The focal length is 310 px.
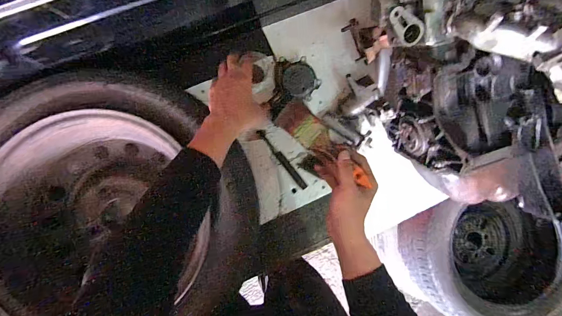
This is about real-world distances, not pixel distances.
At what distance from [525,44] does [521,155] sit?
20.3 centimetres

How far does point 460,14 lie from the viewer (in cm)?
47.7

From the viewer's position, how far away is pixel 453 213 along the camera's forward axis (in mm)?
947

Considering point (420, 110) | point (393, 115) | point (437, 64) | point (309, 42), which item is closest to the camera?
point (437, 64)

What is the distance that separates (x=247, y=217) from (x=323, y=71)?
1.310 feet

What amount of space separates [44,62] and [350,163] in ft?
1.693

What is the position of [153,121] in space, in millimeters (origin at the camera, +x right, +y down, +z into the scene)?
(-223, -64, 543)

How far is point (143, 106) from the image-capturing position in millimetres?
529

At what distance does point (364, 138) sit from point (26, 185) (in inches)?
26.29

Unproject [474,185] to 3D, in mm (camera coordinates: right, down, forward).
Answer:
(385, 56, 618)

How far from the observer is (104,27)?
0.516 meters

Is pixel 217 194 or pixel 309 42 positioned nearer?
pixel 217 194

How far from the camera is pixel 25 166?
549 mm

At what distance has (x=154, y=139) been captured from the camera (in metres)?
0.568

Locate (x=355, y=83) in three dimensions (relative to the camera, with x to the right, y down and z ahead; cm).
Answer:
(17.1, -17.2, 71.7)

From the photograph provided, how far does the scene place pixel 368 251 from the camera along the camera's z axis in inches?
17.44

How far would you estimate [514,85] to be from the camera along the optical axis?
1.826 ft

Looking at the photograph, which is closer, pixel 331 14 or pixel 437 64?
pixel 437 64

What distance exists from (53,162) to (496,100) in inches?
32.46

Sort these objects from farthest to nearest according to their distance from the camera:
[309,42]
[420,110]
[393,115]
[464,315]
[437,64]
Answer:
[464,315] → [309,42] → [393,115] → [420,110] → [437,64]

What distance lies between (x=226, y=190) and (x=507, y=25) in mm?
512

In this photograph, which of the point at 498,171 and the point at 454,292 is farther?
the point at 454,292

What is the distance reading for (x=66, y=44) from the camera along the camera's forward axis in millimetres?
500
